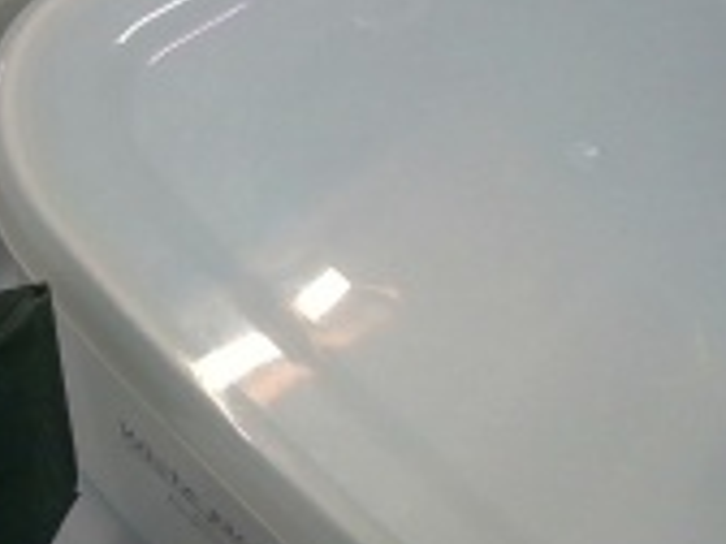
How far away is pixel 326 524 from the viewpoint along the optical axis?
0.10 m

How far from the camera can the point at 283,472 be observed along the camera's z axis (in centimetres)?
10.1

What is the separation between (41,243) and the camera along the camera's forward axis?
0.10 meters

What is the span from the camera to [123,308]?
0.311 feet

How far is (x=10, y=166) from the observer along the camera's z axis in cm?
10.8

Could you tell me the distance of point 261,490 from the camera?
10.2 cm

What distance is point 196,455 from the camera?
104 mm

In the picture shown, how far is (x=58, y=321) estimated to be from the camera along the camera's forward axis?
9.9cm

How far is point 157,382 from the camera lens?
0.332ft
